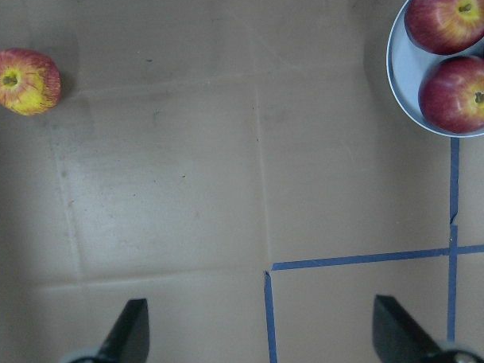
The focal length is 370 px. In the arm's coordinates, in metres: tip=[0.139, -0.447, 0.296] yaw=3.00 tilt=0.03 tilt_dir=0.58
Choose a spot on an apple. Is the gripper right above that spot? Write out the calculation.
Apple: pixel (21, 77)
Spot straight below the gripper: (248, 191)
Error right in the picture ≈ -0.229 m
Error up in the picture ≈ 0.133 m
Picture right, in the arm's axes = (cos(yaw), sin(yaw)) = (cos(3.00), sin(3.00)) = (-0.990, 0.141)
Picture up, in the arm's axes = (-sin(yaw), cos(yaw)) = (-0.141, -0.990)
Move = error right × picture right + error up × picture up = -0.229 × (-0.990, 0.141) + 0.133 × (-0.141, -0.990) = (0.208, -0.164) m
New position = tip + move = (0.139, -0.447) + (0.208, -0.164) = (0.347, -0.611) m
Distance to move = √(0.208² + (-0.164)²) = 0.265 m
Lined up (within 0.02 m)? 0.265 ≥ 0.02, so no
